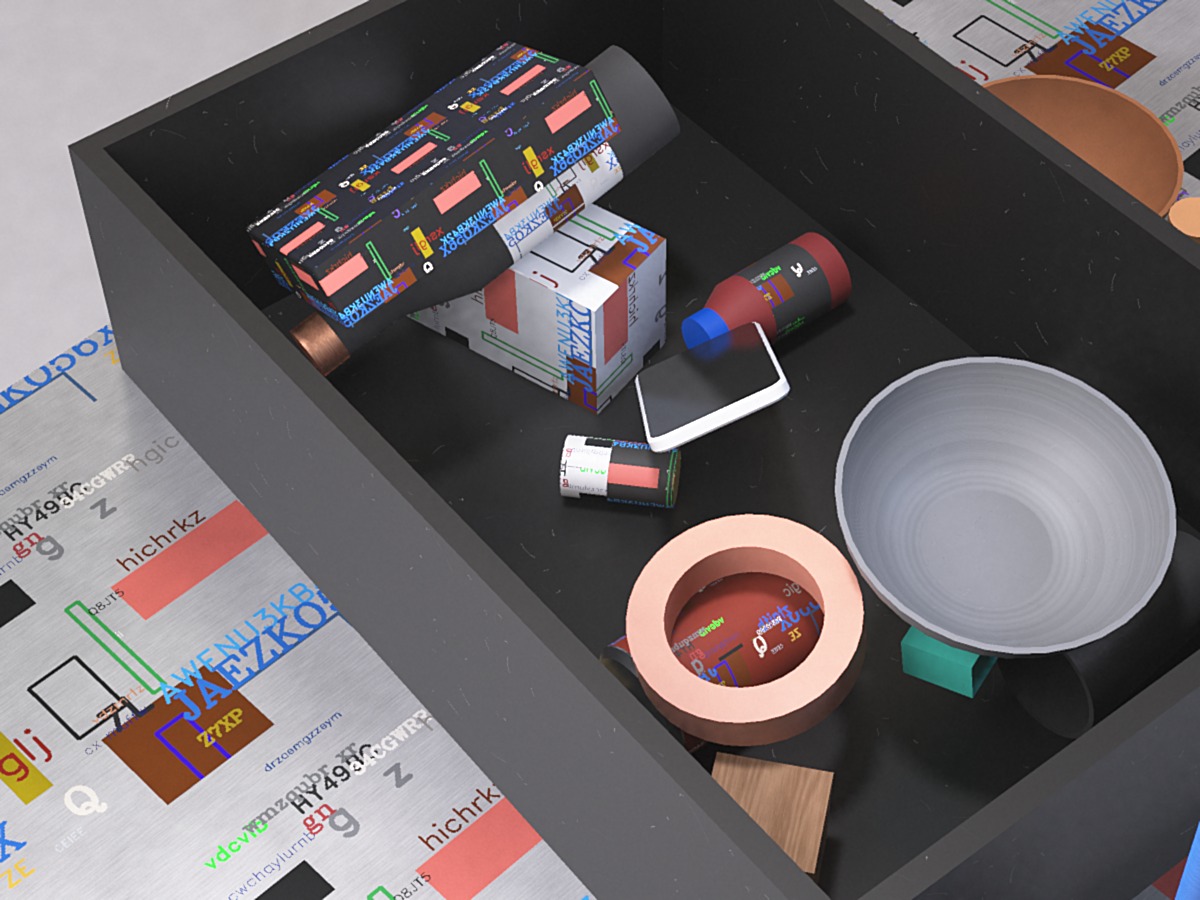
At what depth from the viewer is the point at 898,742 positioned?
1195 mm

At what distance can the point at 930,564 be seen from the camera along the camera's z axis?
3.783 feet

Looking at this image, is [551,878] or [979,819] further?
[551,878]

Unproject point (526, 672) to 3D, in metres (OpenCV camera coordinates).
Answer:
(-0.033, 0.099, 1.067)

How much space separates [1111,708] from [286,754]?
0.407 meters

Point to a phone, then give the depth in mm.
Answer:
(709, 387), 1233 mm

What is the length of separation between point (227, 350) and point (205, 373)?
0.179ft

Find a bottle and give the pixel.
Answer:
(775, 292)

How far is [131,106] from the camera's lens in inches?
109.91

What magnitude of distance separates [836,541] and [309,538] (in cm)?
27.9

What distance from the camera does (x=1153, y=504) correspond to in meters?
1.137

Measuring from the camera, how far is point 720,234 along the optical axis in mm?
1435

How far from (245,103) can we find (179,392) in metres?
0.160

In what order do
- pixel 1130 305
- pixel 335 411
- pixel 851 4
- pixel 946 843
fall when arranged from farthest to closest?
pixel 851 4 → pixel 1130 305 → pixel 335 411 → pixel 946 843

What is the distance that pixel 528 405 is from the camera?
1.347 m

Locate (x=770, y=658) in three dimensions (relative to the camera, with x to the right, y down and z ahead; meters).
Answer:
(0.083, 0.101, 1.167)

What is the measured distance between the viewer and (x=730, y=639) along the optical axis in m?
1.160

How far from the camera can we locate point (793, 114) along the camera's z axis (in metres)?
1.404

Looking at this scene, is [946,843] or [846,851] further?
[846,851]
